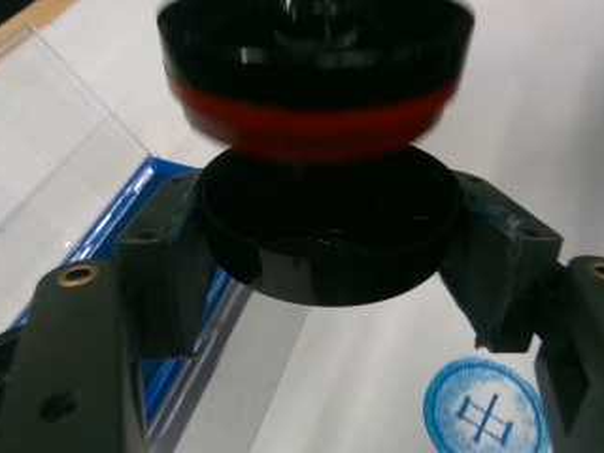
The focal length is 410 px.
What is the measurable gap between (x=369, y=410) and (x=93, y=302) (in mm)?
131

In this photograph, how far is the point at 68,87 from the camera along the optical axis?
1.053ft

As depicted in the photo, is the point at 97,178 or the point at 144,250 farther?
the point at 97,178

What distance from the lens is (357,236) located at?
101 millimetres

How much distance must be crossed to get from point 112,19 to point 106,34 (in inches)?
1.04

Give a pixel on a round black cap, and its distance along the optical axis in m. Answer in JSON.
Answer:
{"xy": [329, 234], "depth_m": 0.102}

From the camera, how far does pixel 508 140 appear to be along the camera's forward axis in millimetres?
237

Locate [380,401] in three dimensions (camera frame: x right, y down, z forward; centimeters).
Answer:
(3.2, 7.1, 16.6)

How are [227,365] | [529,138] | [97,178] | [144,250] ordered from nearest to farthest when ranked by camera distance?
1. [144,250]
2. [227,365]
3. [529,138]
4. [97,178]

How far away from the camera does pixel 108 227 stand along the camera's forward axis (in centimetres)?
21.3

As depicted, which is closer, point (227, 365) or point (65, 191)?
point (227, 365)

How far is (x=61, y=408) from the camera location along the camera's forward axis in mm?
51

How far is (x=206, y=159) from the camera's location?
256mm

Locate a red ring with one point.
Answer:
(316, 85)

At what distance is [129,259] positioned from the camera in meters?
0.074

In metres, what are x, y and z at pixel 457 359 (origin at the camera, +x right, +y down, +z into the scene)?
(0.065, 0.056, 0.171)

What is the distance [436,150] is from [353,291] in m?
0.184

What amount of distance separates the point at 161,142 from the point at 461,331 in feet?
0.698

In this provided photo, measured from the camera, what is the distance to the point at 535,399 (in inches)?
6.25
